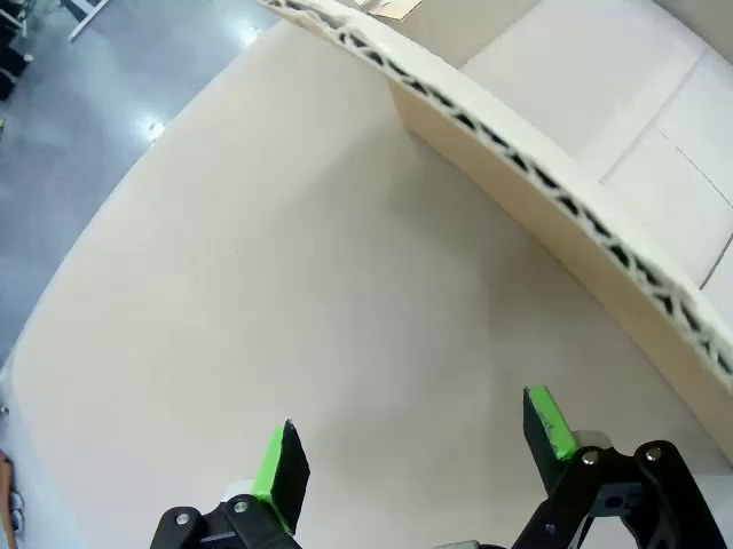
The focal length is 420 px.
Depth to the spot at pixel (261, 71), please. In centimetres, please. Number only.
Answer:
29.6
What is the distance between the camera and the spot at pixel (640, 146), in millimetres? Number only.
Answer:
223
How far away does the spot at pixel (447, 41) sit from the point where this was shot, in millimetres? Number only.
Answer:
235
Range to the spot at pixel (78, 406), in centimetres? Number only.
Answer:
30.5
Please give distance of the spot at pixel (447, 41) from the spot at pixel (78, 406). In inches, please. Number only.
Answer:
16.6
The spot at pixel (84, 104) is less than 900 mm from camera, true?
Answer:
No.
